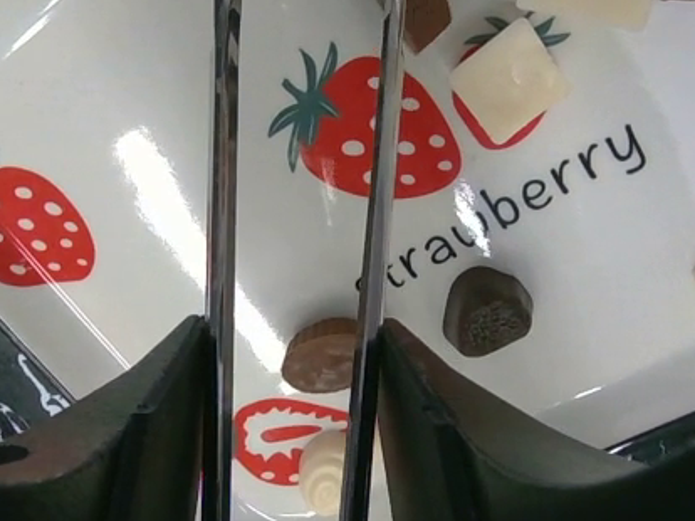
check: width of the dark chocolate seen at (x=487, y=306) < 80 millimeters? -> Yes.
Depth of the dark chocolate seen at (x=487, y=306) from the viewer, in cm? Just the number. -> 22.5
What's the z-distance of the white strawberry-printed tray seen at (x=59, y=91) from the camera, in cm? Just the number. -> 22.6
